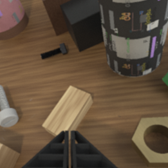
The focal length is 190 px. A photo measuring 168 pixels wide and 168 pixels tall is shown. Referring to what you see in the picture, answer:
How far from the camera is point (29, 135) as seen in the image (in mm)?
176

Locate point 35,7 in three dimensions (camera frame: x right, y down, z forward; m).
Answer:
(-0.081, -0.129, 0.305)

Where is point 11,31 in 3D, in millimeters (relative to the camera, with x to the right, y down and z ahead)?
(-107, -77, 263)

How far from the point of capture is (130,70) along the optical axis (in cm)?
17.8

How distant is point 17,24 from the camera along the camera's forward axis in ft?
0.86

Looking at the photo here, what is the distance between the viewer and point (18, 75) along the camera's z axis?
224 millimetres

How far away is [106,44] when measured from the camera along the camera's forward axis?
17.2 cm

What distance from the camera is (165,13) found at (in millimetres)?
136

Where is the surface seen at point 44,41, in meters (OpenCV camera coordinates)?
(-0.054, -0.058, 0.250)

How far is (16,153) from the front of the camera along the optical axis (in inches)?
6.34

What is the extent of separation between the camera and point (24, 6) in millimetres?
315

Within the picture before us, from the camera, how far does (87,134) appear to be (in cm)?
16.6
